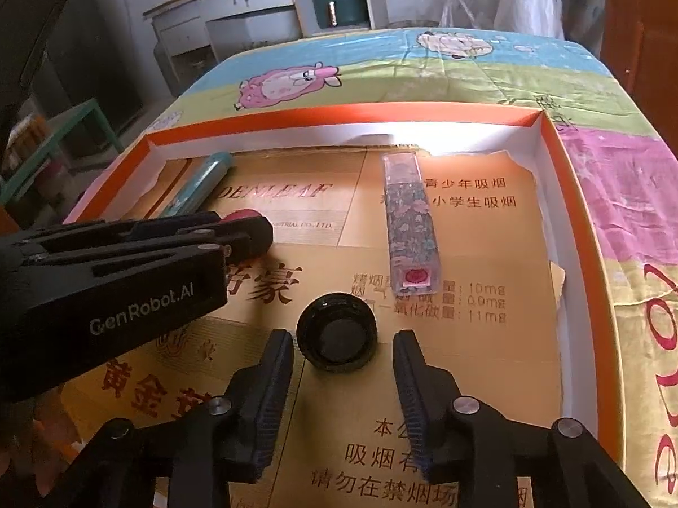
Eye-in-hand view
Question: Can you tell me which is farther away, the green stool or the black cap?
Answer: the green stool

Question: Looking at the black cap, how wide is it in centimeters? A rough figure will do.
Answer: about 3 cm

